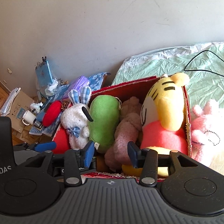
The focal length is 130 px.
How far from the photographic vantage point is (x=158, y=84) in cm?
19.0

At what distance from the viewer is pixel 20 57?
931 millimetres

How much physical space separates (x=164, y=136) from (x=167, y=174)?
0.174ft

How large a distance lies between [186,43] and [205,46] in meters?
0.096

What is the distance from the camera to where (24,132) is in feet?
3.300

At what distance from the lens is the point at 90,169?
157mm

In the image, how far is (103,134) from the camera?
0.262 metres

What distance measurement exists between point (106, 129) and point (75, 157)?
18.7 centimetres

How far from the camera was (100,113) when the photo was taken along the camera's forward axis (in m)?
0.266

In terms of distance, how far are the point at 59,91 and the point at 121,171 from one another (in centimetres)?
82.7

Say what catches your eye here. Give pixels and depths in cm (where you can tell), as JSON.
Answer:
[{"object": "yellow tiger", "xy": [166, 107], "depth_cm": 14.8}, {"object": "black cable", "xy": [211, 65]}, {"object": "red cardboard box", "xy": [125, 86], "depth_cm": 27.3}, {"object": "white bunny", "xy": [75, 120], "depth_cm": 27.4}, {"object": "pink plush", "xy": [210, 130], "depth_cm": 17.0}, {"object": "green plush", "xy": [103, 118], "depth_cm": 26.5}]

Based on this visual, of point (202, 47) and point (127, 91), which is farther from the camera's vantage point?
point (202, 47)

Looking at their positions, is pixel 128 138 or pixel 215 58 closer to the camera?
pixel 128 138

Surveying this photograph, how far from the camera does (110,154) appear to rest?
0.242 metres

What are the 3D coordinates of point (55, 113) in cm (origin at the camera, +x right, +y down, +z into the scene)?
(-29.6, 1.0, 62.8)

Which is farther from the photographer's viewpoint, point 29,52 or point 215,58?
point 29,52

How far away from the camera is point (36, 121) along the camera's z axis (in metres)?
0.761

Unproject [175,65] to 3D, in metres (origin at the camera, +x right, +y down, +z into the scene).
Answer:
(0.238, -0.171, 0.415)
